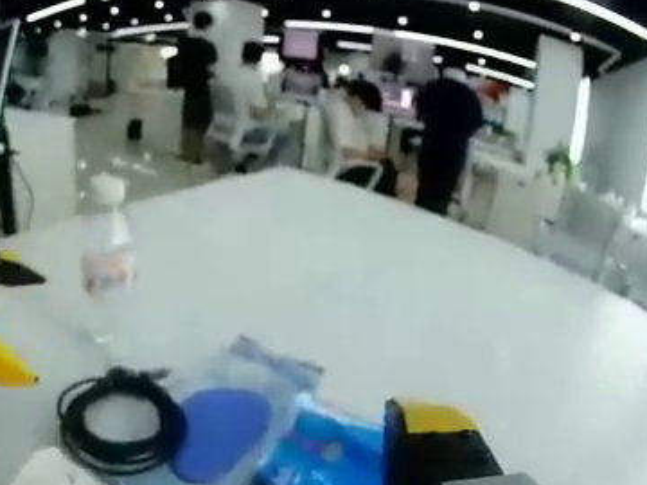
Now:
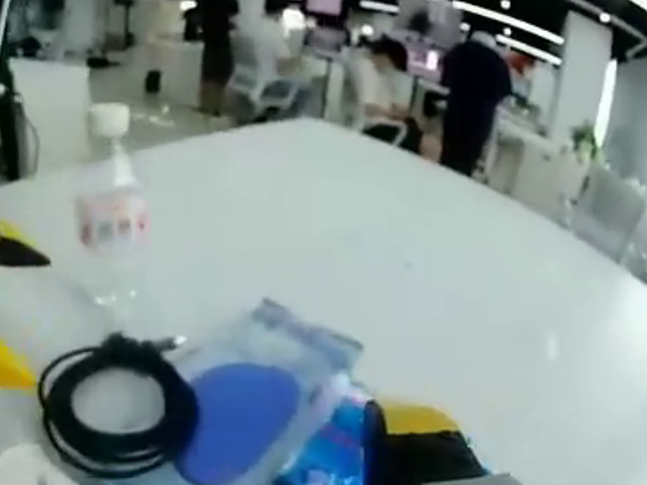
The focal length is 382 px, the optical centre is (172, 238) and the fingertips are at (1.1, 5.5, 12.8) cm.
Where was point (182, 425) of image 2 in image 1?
[174, 436]
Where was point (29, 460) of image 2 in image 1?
[57, 458]
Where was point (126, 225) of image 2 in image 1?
[123, 276]
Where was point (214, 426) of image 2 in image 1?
[200, 436]
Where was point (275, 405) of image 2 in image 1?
[251, 420]
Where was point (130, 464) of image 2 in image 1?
[132, 465]
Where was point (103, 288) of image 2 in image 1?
[103, 329]
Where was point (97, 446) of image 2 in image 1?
[106, 451]
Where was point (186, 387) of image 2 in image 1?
[176, 407]
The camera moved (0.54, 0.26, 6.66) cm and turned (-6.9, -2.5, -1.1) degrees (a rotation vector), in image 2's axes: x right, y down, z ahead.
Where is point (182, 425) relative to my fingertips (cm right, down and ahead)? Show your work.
Match in image 1: (174, 436)
Lens distortion: too large to triangulate
Estimated depth: about 21.7 cm
Right of the camera: about 0.6 cm
Down from the camera: about 11.6 cm
From the fingertips = (right, down, depth) - fingertips = (0.6, 11.6, 21.7) - (1.1, 5.5, 12.8) = (-0.5, 6.1, 8.9) cm
Would the fingertips close on that exact spot? no
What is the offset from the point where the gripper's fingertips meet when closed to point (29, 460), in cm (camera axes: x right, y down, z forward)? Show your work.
Match in image 1: (57, 458)
Lens distortion: significant, but it mostly cancels in the depth
Without the rotation = (57, 458) rotated by (6.9, 2.5, 1.1) degrees = (78, 396)
Shift in y = 396 - 460 = -64 px
Pixels from centre = 396 - 238 = 158 px
Depth = (focal length * move down - pixels from centre * move ahead) / shift = (382 * 0.26 - 158 * 6.66) / (-64) = (99.32 - 1052.28) / (-64) = -952.96 / (-64) = 14.9 cm
Right of the camera: about -6.7 cm
Down from the camera: about 10.5 cm
From the fingertips = (right, down, depth) - fingertips = (-6.7, 10.5, 14.9) - (1.1, 5.5, 12.8) = (-7.8, 5.0, 2.1) cm
Would the fingertips close on that exact spot? no
